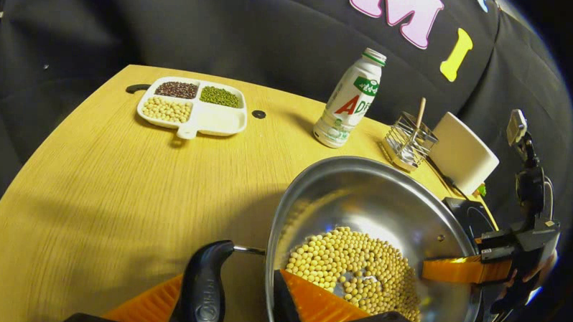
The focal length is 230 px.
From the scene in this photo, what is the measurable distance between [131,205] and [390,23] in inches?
31.30

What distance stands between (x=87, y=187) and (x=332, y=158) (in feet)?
0.746

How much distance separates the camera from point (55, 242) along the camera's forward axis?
9.7cm

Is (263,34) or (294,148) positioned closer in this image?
(294,148)

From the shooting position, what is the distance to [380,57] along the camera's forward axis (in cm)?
30.8

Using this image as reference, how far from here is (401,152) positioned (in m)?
0.448

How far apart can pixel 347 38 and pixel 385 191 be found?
52.4 cm

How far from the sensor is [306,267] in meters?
0.191

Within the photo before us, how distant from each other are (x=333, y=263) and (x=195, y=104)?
0.289 meters

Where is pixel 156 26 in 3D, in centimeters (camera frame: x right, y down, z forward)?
(-26.0, -34.5, 36.2)

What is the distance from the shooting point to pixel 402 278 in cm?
21.9

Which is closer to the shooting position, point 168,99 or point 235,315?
point 235,315

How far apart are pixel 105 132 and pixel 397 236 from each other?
0.395 metres

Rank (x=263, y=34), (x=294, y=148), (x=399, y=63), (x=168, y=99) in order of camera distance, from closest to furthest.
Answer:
(x=168, y=99), (x=294, y=148), (x=263, y=34), (x=399, y=63)

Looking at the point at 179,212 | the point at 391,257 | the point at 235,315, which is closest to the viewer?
the point at 235,315

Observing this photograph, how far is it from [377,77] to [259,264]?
33.5cm

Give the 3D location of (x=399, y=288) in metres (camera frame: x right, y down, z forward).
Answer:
(0.145, 0.162, 0.207)

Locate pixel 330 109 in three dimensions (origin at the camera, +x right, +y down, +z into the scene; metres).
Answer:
(0.076, -0.097, 0.372)

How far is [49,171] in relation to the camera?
0.440 feet

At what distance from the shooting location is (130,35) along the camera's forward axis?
0.347 m

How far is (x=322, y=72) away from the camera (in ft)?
2.004

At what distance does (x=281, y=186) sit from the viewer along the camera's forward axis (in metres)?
0.268
